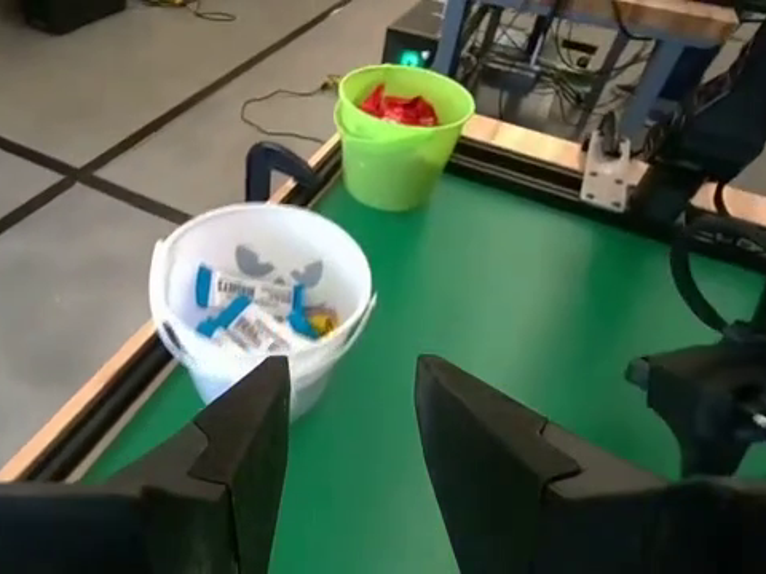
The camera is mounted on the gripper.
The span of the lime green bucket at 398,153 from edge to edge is 124 millimetres.
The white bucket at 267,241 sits 418 millimetres from the camera.
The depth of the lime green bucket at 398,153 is 529 millimetres.
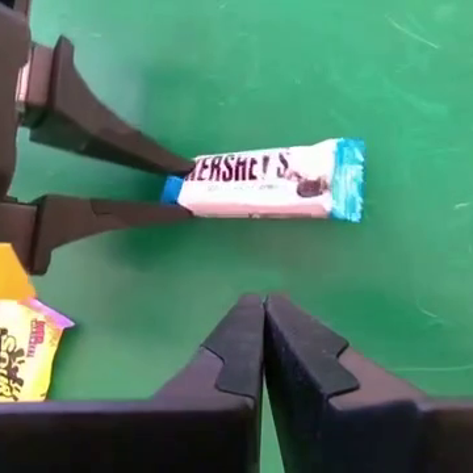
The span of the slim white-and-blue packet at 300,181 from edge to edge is 30 millimetres.
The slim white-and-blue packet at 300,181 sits 182 millimetres from the camera.
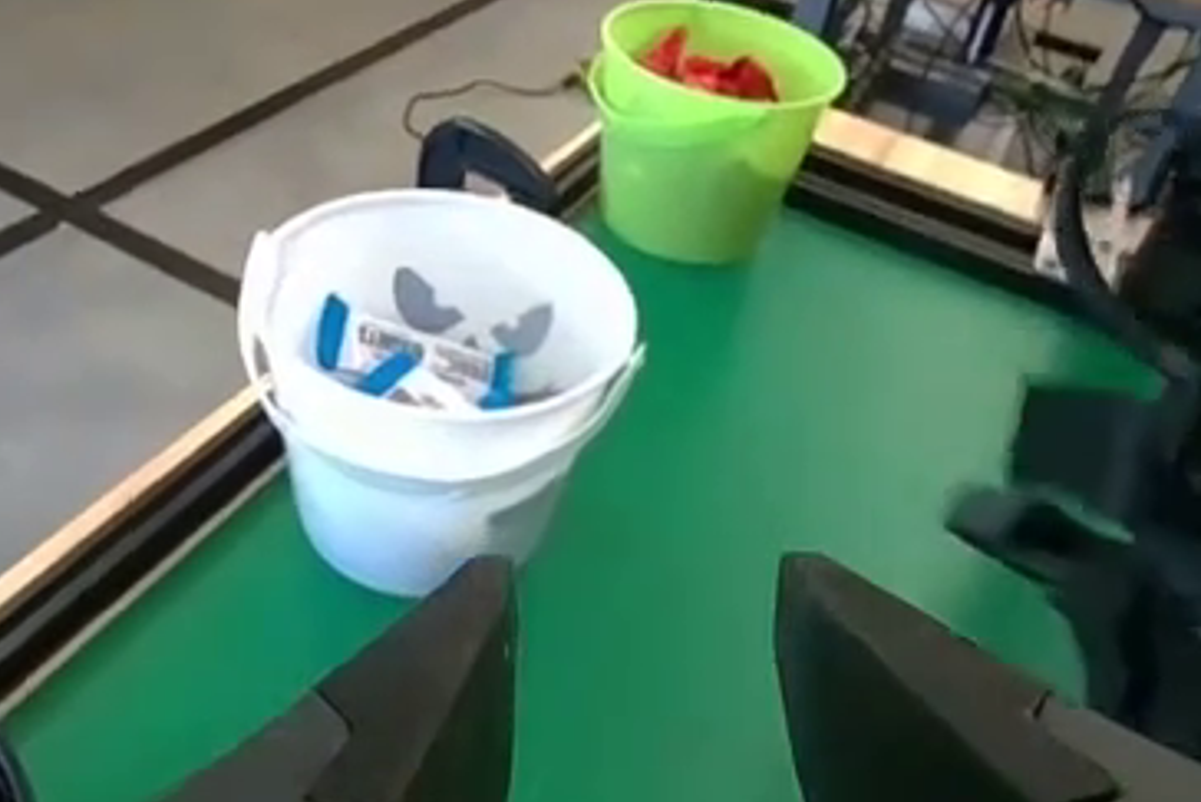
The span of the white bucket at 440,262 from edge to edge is 148 millimetres.
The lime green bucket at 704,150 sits 599 millimetres from the camera.
